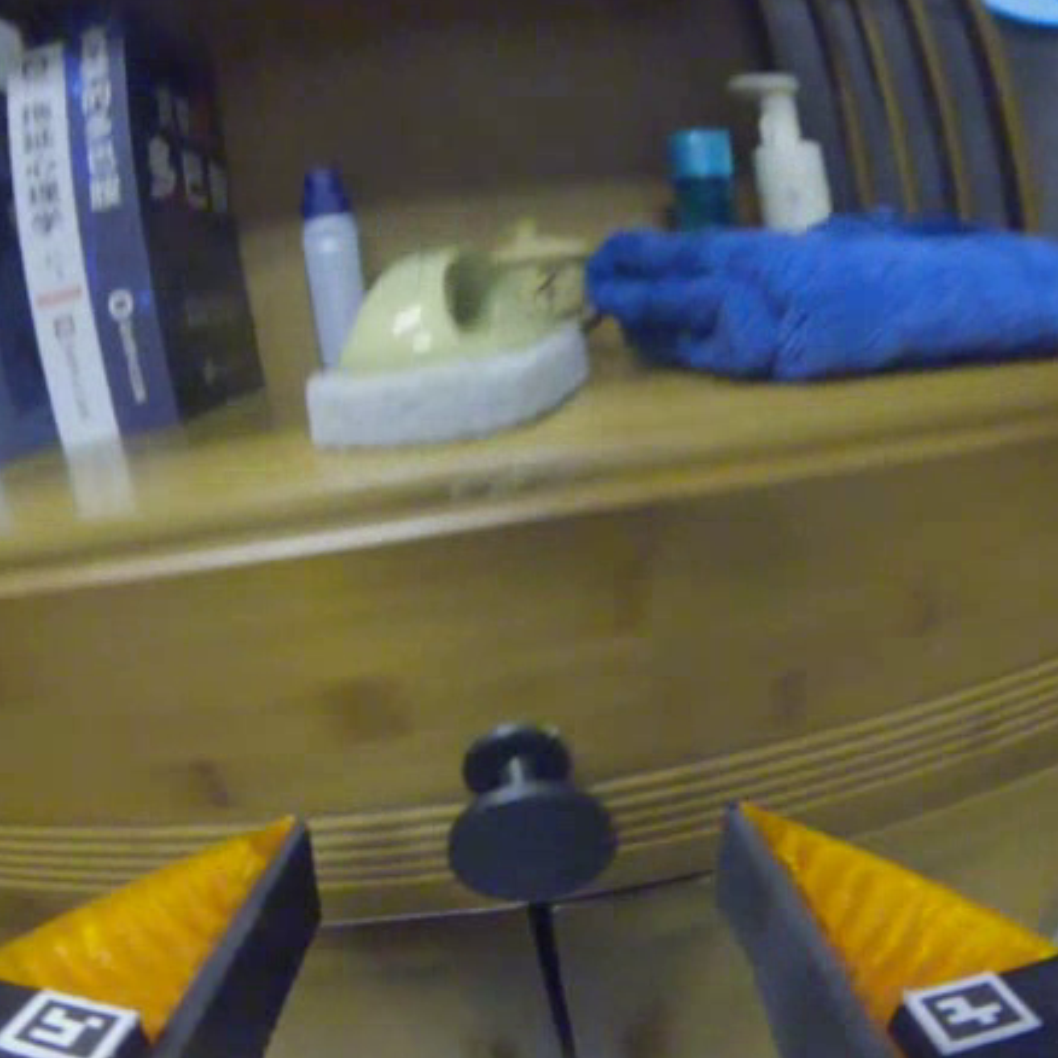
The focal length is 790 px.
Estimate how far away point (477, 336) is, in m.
0.221
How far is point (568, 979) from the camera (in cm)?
21.5
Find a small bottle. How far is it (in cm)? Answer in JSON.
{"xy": [332, 228], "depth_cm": 38.3}
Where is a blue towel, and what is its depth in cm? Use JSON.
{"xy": [868, 293], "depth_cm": 21.3}
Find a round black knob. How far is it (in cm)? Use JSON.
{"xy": [535, 832], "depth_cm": 14.6}
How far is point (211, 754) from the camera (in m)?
0.179
